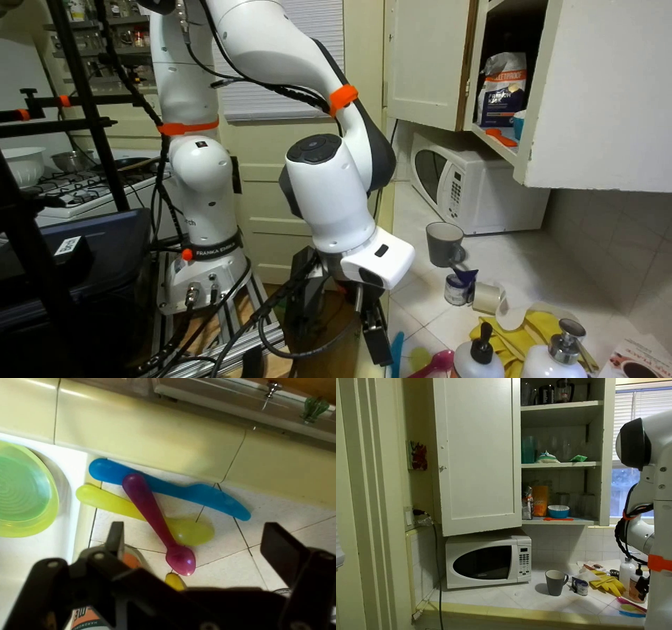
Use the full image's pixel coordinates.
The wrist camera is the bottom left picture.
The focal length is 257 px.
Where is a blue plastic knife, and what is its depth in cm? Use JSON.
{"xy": [170, 486], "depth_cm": 25.1}
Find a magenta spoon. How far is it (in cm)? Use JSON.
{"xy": [151, 512], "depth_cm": 25.3}
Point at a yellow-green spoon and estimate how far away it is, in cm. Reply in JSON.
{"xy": [193, 531], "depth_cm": 28.7}
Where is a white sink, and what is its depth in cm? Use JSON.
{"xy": [23, 560], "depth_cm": 55.5}
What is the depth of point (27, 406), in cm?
20.0
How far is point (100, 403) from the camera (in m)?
0.200
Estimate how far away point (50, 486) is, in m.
0.382
